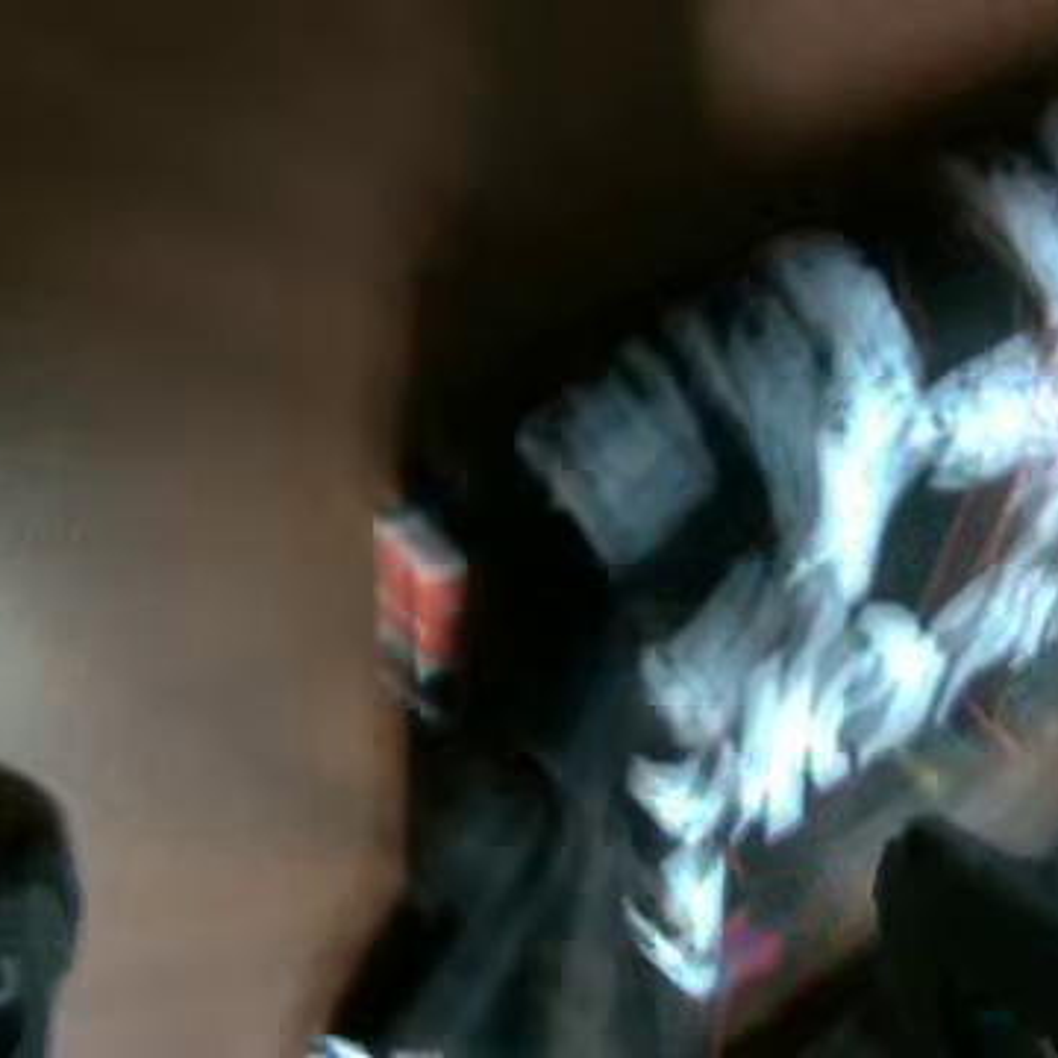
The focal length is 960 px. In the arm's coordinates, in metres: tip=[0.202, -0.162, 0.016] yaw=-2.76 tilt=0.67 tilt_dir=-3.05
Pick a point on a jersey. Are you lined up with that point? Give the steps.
Jersey: at (847, 589)
Going straight down, the gripper lands at: (319, 696)
Offset right in the image ≈ 0.048 m
Offset up in the image ≈ 0.016 m
Image right, in the arm's axes = (cos(yaw), sin(yaw)) = (cos(-2.76), sin(-2.76)) = (-0.928, -0.372)
Image up, in the arm's axes = (-sin(yaw), cos(yaw)) = (0.372, -0.928)
Move = offset right × image right + offset up × image up = 0.048 × (-0.928, -0.372) + 0.016 × (0.372, -0.928) = (-0.039, -0.033) m
New position = tip + move = (0.202, -0.162) + (-0.039, -0.033) = (0.163, -0.195) m
Distance to move = √((-0.039)² + (-0.033)²) = 0.051 m
Lined up (within 0.02 m)? 0.051 ≥ 0.02, so no
